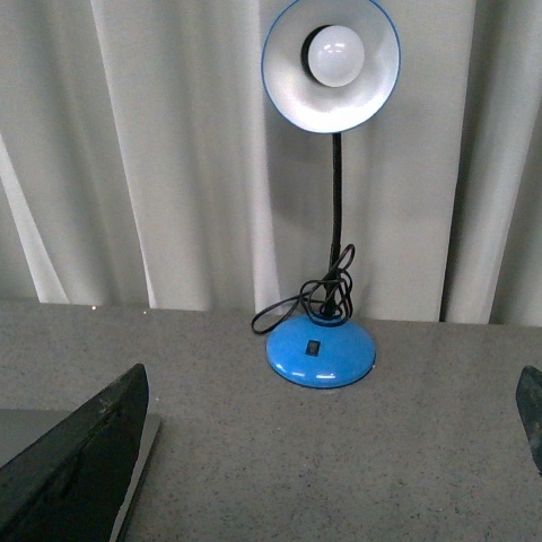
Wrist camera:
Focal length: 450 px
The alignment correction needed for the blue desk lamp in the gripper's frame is 26 mm to the right and 43 mm up.
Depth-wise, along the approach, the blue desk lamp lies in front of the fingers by 336 mm.
